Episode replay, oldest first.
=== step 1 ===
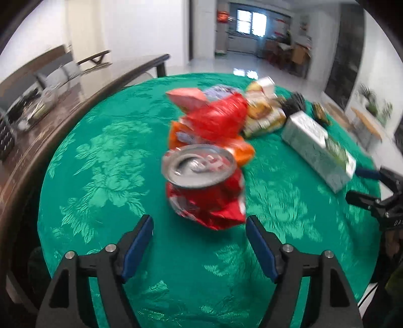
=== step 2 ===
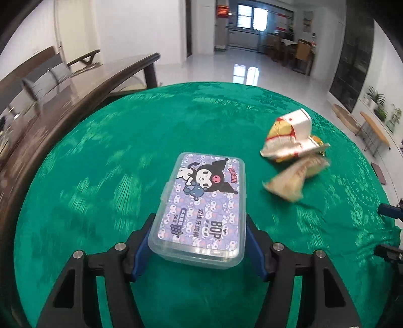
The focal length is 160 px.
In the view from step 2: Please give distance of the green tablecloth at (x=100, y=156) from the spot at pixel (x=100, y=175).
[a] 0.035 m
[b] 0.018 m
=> a
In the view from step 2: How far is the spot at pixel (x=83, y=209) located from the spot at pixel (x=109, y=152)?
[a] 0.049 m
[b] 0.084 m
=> b
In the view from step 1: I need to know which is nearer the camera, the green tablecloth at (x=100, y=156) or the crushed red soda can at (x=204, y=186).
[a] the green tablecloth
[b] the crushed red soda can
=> b
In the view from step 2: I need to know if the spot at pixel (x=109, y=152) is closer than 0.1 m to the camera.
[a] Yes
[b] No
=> b
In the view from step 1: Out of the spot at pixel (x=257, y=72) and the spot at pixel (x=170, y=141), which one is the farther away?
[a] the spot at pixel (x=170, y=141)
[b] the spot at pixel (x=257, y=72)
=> b
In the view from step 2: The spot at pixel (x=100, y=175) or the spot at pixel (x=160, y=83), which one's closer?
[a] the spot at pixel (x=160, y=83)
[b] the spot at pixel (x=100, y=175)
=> b
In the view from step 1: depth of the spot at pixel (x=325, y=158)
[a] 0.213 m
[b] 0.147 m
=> b
